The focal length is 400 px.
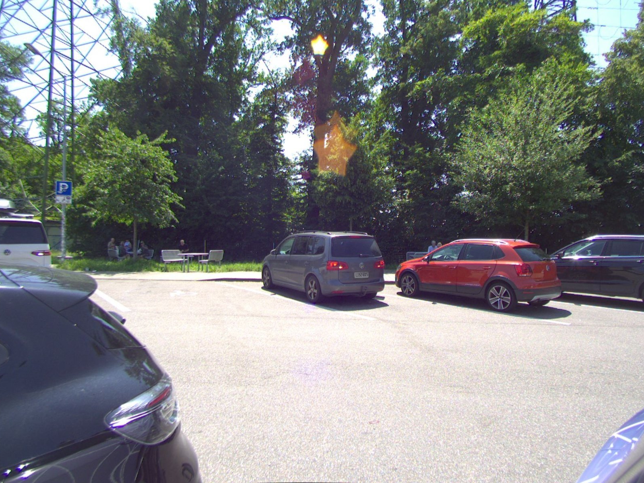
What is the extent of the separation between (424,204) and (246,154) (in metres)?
12.2

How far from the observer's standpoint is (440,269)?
968 centimetres

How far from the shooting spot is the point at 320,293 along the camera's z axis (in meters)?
8.95

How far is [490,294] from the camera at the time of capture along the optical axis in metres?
8.63

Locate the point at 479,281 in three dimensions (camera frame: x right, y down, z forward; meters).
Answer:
(3.42, 0.83, 8.88)

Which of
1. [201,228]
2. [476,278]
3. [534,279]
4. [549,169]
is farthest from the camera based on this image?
[201,228]

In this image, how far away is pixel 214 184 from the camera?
1029 inches

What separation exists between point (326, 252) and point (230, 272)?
7.18 meters

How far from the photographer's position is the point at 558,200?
17696 mm

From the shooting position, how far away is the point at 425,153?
25.0 meters

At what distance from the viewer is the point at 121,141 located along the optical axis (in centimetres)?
1717

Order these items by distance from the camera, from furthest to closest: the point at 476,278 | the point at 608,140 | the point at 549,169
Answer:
the point at 608,140 > the point at 549,169 > the point at 476,278

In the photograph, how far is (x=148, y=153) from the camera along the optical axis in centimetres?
1717

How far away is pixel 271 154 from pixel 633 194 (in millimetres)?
21085

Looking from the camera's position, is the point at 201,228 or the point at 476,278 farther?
the point at 201,228

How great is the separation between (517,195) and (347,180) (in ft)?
24.2

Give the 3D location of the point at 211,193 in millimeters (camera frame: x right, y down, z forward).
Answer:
(-7570, -3126, 26895)

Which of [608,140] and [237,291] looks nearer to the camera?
[237,291]

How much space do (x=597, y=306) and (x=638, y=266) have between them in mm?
1279

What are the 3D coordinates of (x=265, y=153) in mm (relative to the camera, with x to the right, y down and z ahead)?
(-3820, -5591, 26337)

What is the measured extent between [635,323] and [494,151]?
11.5m

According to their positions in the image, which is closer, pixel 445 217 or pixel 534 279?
pixel 534 279

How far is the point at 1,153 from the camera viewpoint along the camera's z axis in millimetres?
44640
